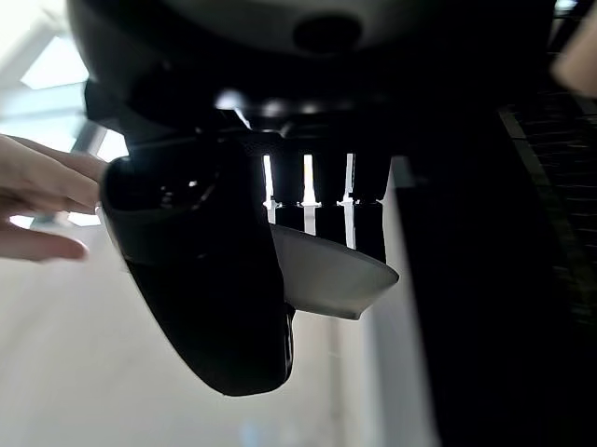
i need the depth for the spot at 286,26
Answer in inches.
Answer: 1.7 inches, roughly.
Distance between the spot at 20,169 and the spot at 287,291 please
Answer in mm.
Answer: I get 201 millimetres.
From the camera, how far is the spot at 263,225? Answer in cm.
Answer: 7.0 centimetres, roughly.
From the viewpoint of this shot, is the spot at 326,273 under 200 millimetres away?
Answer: Yes
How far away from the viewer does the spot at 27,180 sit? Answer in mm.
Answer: 180 millimetres.
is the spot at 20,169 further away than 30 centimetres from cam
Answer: No
